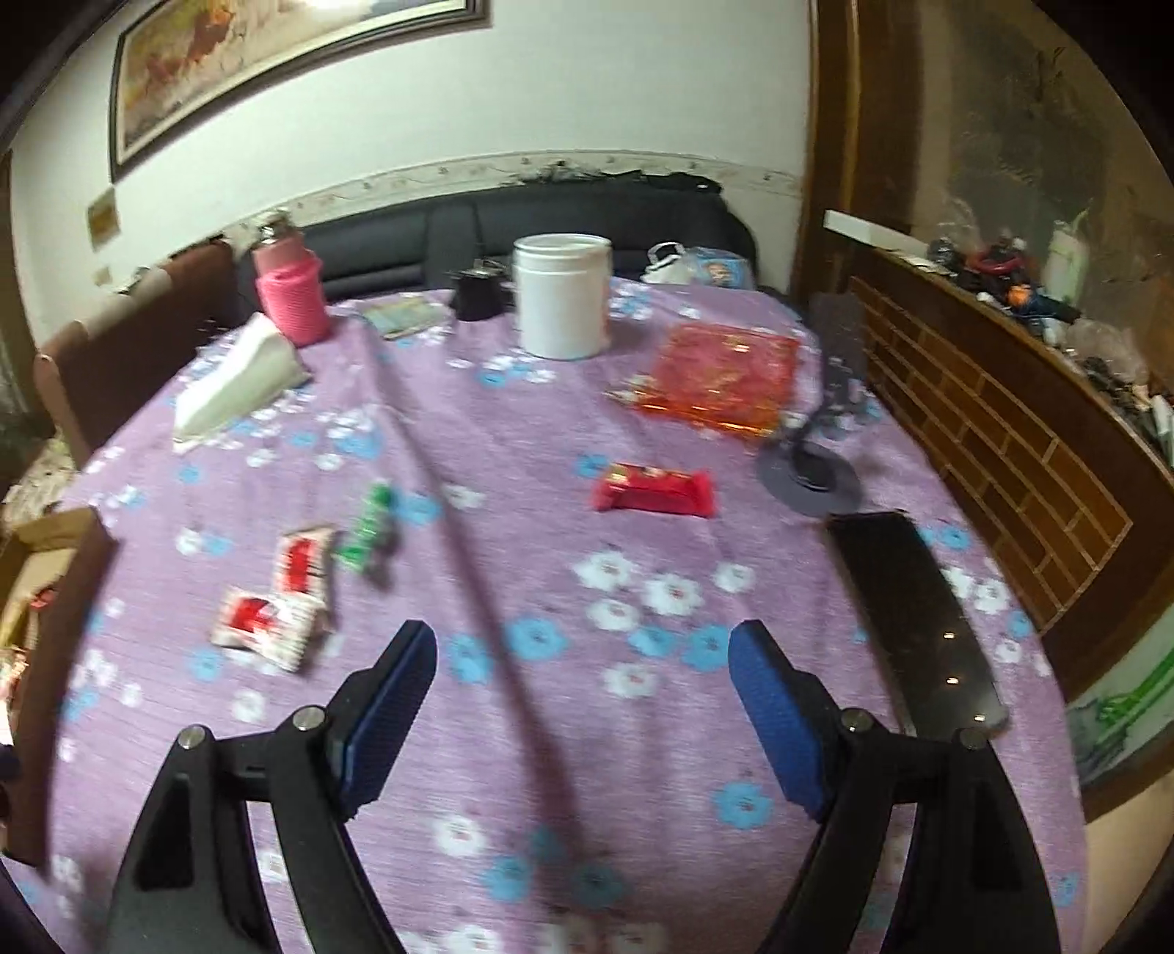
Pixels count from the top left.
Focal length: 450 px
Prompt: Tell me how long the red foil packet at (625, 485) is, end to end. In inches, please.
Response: About 2.8 in.

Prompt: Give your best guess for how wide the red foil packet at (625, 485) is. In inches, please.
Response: About 1.0 in.

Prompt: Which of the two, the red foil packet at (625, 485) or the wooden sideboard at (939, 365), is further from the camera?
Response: The wooden sideboard.

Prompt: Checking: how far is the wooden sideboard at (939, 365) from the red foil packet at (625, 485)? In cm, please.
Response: About 87.7 cm.

